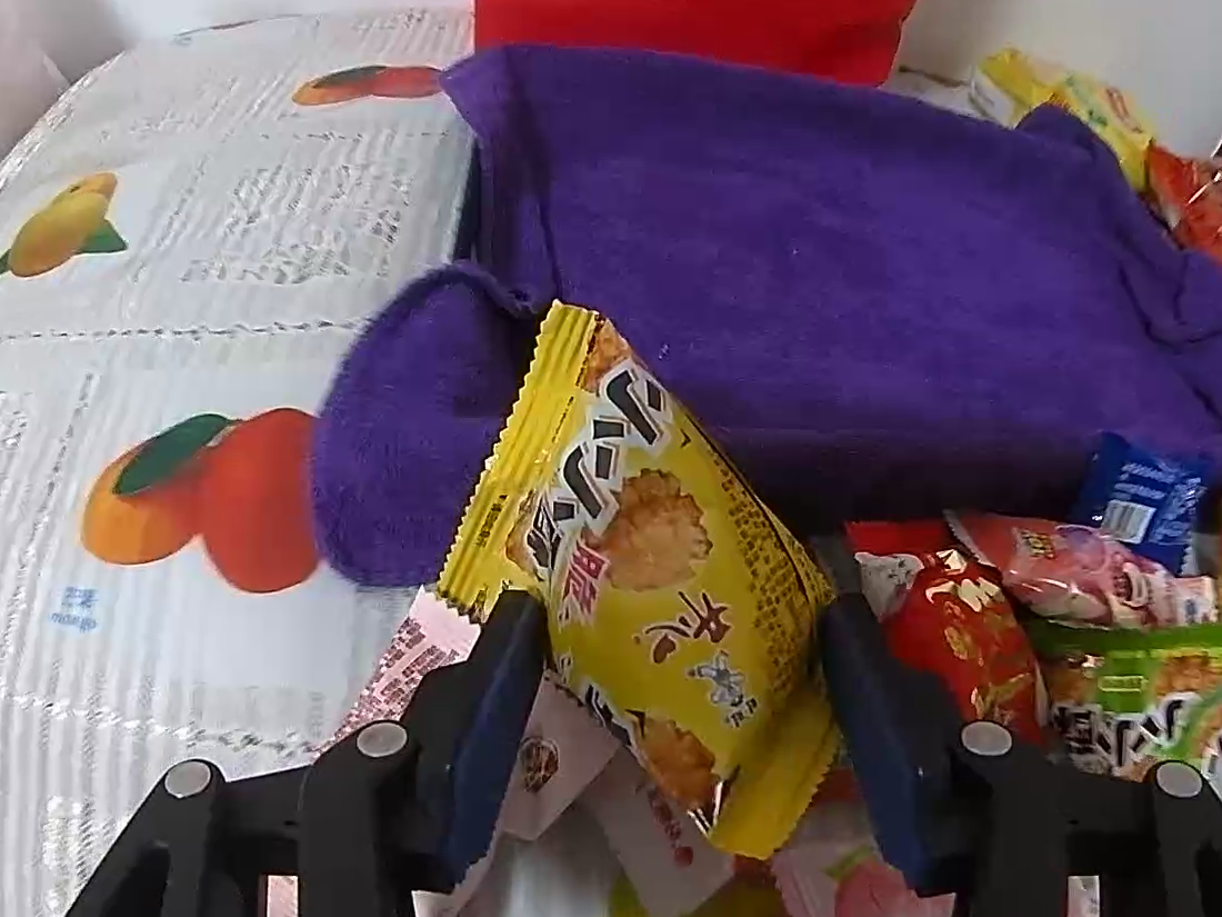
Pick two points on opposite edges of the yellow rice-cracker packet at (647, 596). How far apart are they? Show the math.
Physical size: about 4.4 cm
Endpoints: (565, 686), (747, 487)
Size in pixels = sqrt((747 - 565)^2 + (686 - 487)^2) = 270 px
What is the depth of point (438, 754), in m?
0.072
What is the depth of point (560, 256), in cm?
21.7
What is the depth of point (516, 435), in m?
0.111
